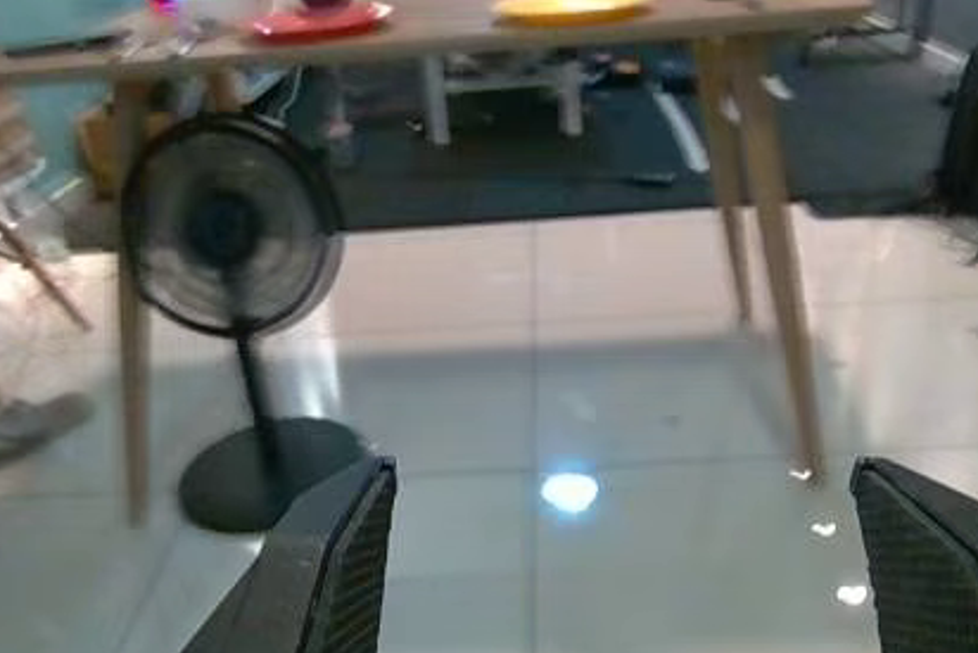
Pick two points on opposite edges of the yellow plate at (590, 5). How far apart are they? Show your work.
Actual span ≈ 18.6 cm
Endpoints: (492, 11), (653, 2)
Span in the image = √((653 − 492)² + (11 − 2)²) = 161 px
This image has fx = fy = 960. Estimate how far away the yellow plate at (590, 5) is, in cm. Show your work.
Distance from the camera = focal length × actual span / span in the image = 960 × 18.6 / 161 = 110.9 cm
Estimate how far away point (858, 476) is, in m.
0.110
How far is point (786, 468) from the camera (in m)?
1.377
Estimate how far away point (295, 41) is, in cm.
108.6
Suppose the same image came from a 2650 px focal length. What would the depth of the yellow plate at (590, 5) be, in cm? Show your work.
Distance from the camera = focal length × actual span / span in the image = 2650 × 18.6 / 161 = 306.1 cm
